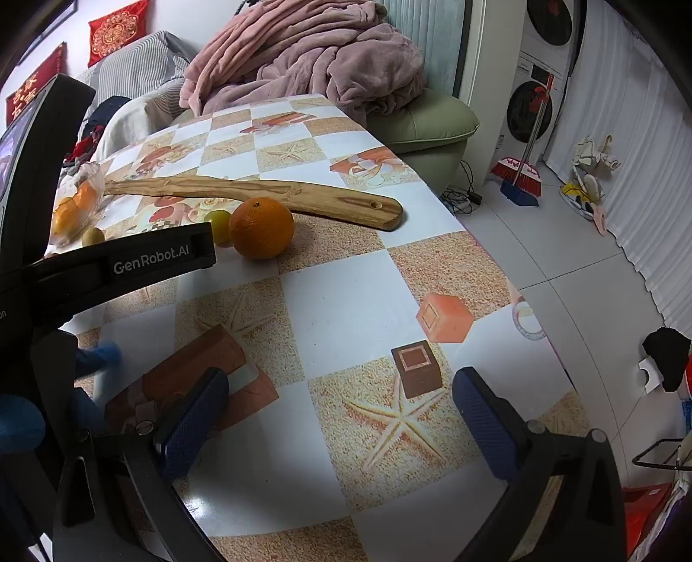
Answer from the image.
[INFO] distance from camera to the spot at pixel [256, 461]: 0.091 meters
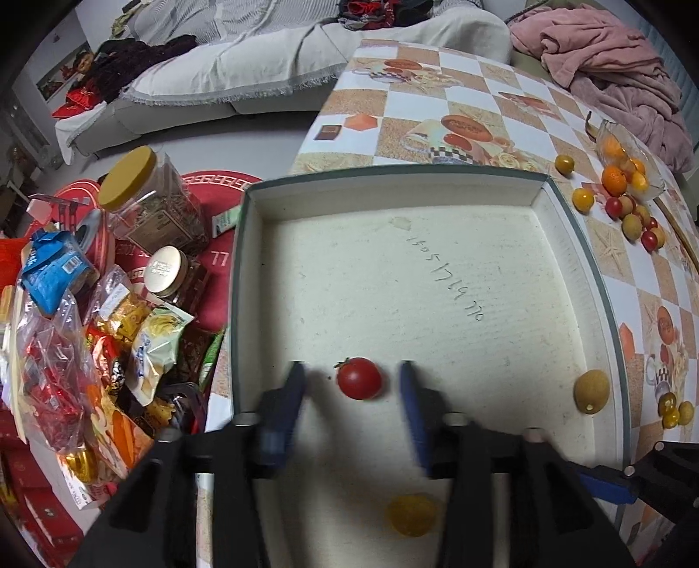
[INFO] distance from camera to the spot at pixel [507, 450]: 0.060 meters
